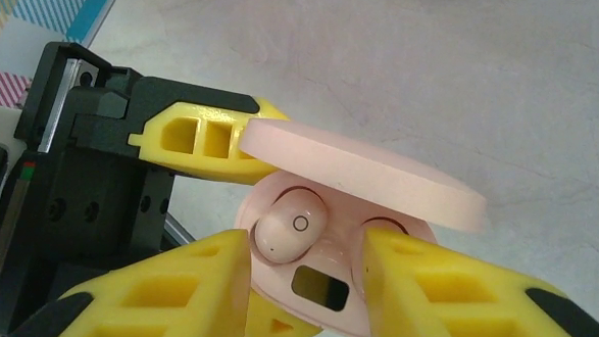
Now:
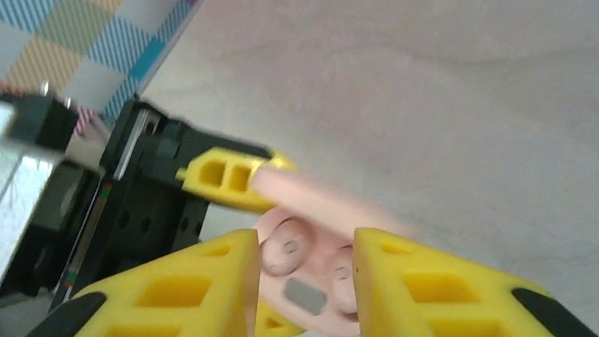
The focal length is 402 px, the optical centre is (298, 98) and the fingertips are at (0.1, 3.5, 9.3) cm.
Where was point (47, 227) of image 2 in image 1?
out of view
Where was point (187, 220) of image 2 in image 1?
[148, 198]
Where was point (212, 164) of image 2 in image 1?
[178, 125]
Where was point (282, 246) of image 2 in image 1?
[286, 223]
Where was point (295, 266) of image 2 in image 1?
[306, 248]
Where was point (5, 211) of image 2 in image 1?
out of view
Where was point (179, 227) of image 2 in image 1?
[139, 207]
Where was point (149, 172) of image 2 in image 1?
[88, 140]
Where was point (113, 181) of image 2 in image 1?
[37, 157]
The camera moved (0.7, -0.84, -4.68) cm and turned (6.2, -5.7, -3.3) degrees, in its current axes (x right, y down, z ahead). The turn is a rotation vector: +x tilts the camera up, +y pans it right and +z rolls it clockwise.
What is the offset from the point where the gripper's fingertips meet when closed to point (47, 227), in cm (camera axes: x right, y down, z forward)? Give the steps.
Same point in image 1: out of view, so can't triangulate
Estimated depth ≈ 12.6 cm
Right of the camera = (x − centre x) × depth ÷ focal length = (47 − 298) × 12.6 ÷ 402 = -7.9 cm
Down from the camera = (y − centre y) × depth ÷ focal length = (227 − 98) × 12.6 ÷ 402 = 4.0 cm
Offset = (right, down, depth) − fingertips = (-7.9, 4.0, 12.6) − (0.1, 3.5, 9.3) = (-8.0, 0.5, 3.3) cm
Would closing now pinch that exact spot? no
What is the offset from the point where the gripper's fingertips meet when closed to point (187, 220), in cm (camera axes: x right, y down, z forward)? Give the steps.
Same point in image 1: (148, 198)
Lens distortion: small
Without the rotation = (148, 198) rotated by (-6.2, 5.7, 3.3) degrees = (181, 234)
Shift in y = 234 − 220 = 14 px
Pixels from centre = 234 − 98 = 136 px
Depth = (focal length × move down − pixels from centre × move ahead) ÷ shift = (402 × (-0.84) − 136 × (-4.68)) ÷ 14 = (-337.68 − (-636.48)) ÷ 14 = 298.8 ÷ 14 = 21.3 cm
Right of the camera = (x − centre x) × depth ÷ focal length = (187 − 298) × 21.3 ÷ 402 = -5.9 cm
Down from the camera = (y − centre y) × depth ÷ focal length = (220 − 98) × 21.3 ÷ 402 = 6.5 cm
Offset = (right, down, depth) − fingertips = (-5.9, 6.5, 21.3) − (0.1, 3.5, 9.3) = (-6.0, 3.0, 12.0) cm
Would closing now pinch that exact spot? no
